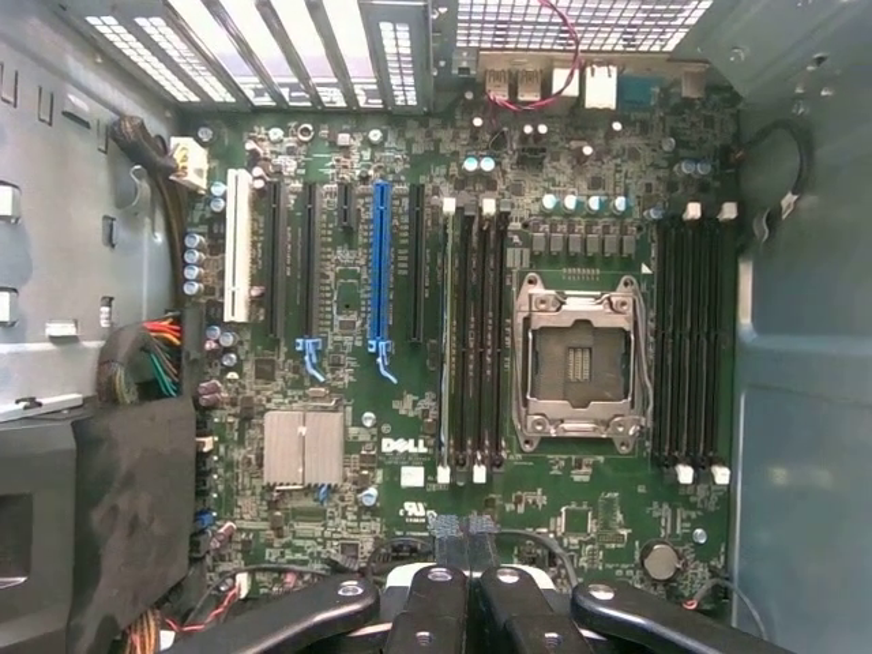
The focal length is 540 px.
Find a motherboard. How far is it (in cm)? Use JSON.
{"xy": [440, 339], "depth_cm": 31.5}
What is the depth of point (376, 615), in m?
0.088
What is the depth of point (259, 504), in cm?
31.6
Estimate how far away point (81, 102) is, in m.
0.234
